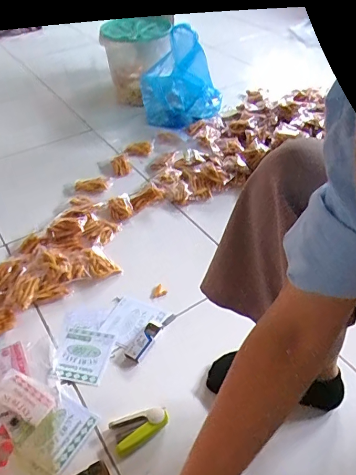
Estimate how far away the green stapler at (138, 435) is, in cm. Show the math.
Opposite edges: (116, 444), (168, 422)
Real size ≈ 8.3 cm
Apparent size = √((168 - 116)² + (444 - 422)²) = 56 px
Focal length ≈ 400 px
Depth = focal length × real size / apparent size = 400 × 8.3 / 56 = 59.3 cm
